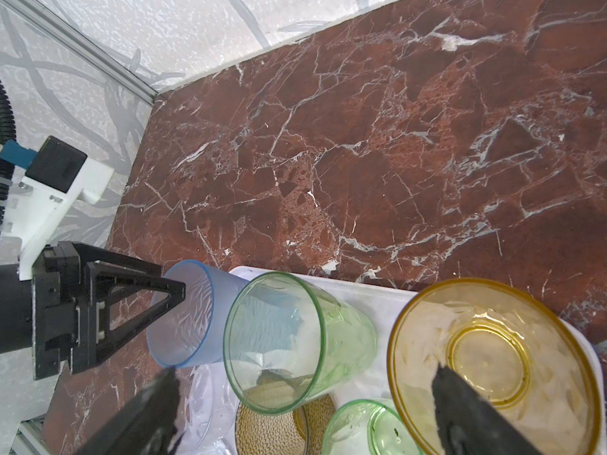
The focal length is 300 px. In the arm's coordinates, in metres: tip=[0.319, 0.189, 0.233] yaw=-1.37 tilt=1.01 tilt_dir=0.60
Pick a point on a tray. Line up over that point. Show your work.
Tray: pixel (380, 302)
Where the gripper would land: (385, 374)
Offset right in the image ~ -0.044 m
Offset up in the image ~ 0.057 m
Image right, in the arm's axes = (cos(yaw), sin(yaw)) = (cos(-1.37), sin(-1.37)) = (0.199, -0.980)
Image up, in the arm's axes = (-sin(yaw), cos(yaw)) = (0.980, 0.199)
Move = offset right * image right + offset up * image up = -0.044 * (0.199, -0.980) + 0.057 * (0.980, 0.199) = (0.047, 0.054) m
New position = tip + move = (0.319, 0.189) + (0.047, 0.054) = (0.366, 0.243) m
Length of the move = sqrt(0.047**2 + 0.054**2) = 0.072 m
Already lined up (within 0.02 m)? 0.072 >= 0.02, so no
